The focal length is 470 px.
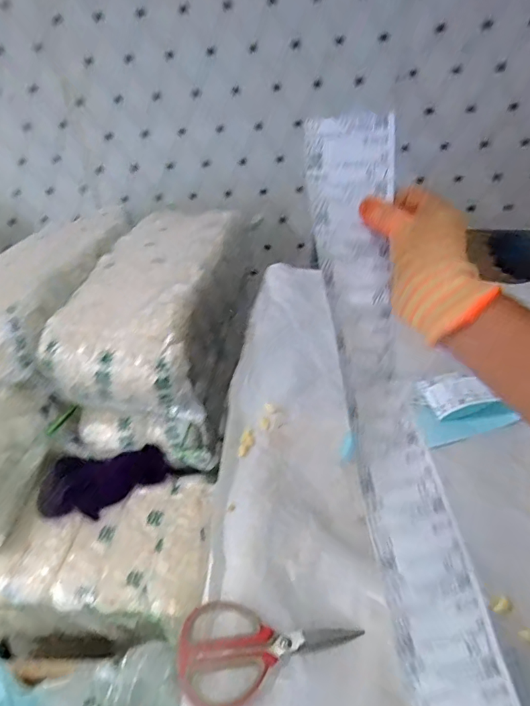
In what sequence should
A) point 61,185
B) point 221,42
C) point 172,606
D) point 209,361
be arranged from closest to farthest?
point 172,606, point 209,361, point 221,42, point 61,185

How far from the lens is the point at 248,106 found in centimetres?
136.7

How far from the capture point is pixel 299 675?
0.475 metres

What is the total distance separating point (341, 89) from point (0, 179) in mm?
1123

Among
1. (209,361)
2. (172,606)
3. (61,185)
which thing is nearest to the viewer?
(172,606)

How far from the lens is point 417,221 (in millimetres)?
348

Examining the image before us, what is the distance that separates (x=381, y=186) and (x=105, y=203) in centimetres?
140.2

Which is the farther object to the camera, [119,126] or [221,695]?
[119,126]

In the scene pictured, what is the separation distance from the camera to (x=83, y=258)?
1.057 metres

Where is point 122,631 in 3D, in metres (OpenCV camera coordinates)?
(-0.261, 0.512, 0.856)

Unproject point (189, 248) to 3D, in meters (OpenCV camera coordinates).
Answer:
(-0.169, -0.232, 1.035)

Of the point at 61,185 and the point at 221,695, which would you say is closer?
the point at 221,695

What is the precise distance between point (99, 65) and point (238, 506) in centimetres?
129.1

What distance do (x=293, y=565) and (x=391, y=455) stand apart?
285mm

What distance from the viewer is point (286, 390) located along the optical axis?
2.599 feet

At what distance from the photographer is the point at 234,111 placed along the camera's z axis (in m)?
1.379

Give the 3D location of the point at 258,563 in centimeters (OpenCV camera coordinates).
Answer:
(-0.8, 25.4, 56.2)

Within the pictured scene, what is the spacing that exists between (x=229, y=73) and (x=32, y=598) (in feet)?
4.432

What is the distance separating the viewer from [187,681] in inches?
18.40

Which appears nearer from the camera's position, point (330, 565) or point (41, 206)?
point (330, 565)

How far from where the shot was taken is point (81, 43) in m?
1.264

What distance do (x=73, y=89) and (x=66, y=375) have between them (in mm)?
957

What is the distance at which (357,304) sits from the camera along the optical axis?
0.368 metres
